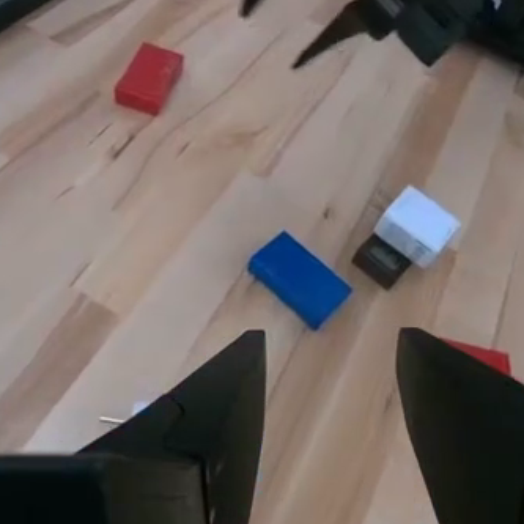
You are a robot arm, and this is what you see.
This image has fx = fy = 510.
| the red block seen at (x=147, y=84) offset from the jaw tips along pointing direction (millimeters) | 320 |
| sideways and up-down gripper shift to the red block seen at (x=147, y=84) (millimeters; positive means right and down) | [-123, -52] |
